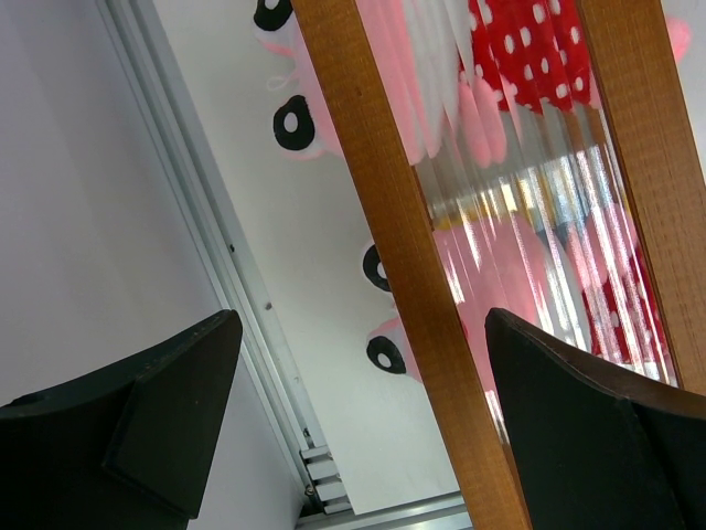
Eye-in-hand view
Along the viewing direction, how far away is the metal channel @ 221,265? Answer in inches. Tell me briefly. Somewhere near 19.6 inches.
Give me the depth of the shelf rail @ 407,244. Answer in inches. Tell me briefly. About 5.8 inches.
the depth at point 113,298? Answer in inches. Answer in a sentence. Point 113,298 sits about 14.7 inches away.
